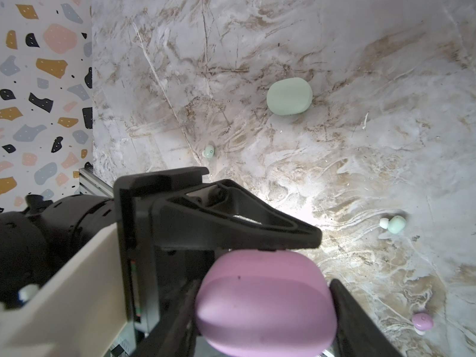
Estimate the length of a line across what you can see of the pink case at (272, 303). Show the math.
Real size ≈ 5.5 cm
Opposite edges: (195, 303), (333, 303)
Size in the image = 333 - 195 = 138 px
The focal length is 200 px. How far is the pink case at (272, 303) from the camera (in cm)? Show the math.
Depth = focal length × real size / size in the image = 200 × 5.5 / 138 = 8.0 cm
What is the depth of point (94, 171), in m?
0.560
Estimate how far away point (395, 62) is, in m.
0.222
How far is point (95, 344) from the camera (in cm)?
8.5
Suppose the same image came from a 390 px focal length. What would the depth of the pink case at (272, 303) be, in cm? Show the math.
Depth = focal length × real size / size in the image = 390 × 5.5 / 138 = 15.5 cm
